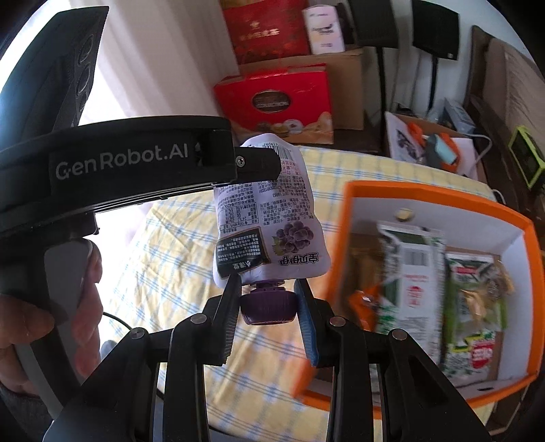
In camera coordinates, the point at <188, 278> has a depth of 24.4 centimeters.
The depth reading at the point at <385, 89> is 56.5 centimeters.
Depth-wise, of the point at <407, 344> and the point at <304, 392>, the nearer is the point at <407, 344>.
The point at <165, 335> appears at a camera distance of 6.9 centimeters.
